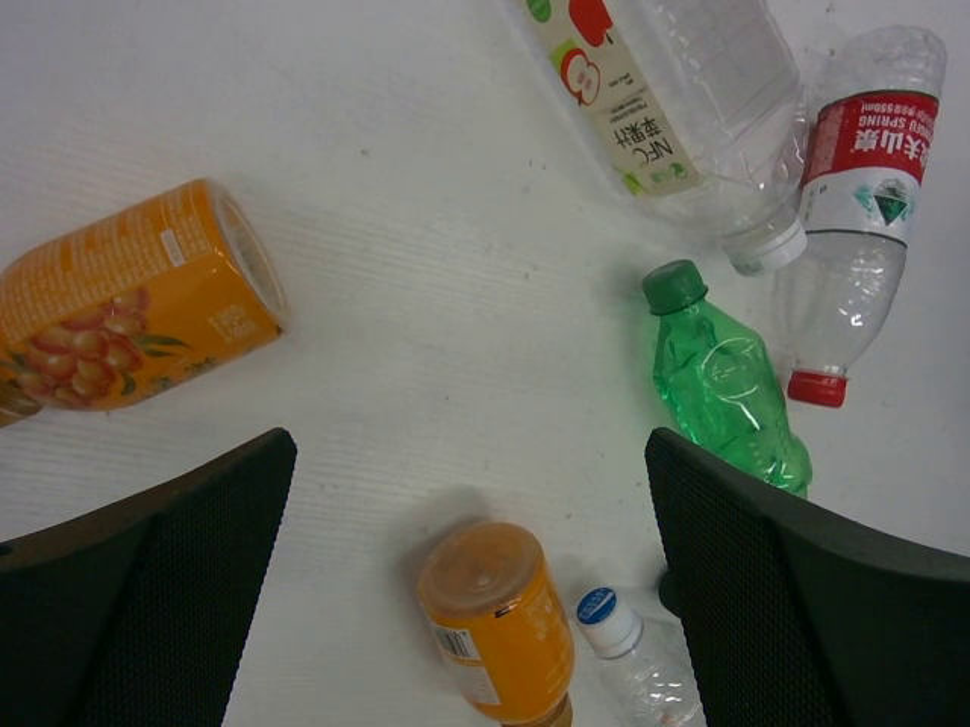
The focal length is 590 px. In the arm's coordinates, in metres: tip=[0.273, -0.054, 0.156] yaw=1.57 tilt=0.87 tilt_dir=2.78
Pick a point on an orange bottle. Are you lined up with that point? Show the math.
Orange bottle: pixel (500, 614)
Going straight down, the gripper lands at: (354, 404)
Error right in the picture ≈ 0.050 m
Error up in the picture ≈ -0.085 m
Picture right, in the arm's axes = (cos(yaw), sin(yaw)) = (cos(1.57), sin(1.57)) = (0.001, 1.000)
Picture up, in the arm's axes = (-sin(yaw), cos(yaw)) = (-1.000, 0.001)
Move = error right × picture right + error up × picture up = 0.050 × (0.001, 1.000) + (-0.085) × (-1.000, 0.001) = (0.085, 0.050) m
Target = tip + move = (0.273, -0.054) + (0.085, 0.050) = (0.358, -0.004) m
Length of the move = √(0.085² + 0.050²) = 0.099 m
Lined up (within 0.02 m)? 0.099 ≥ 0.02, so no
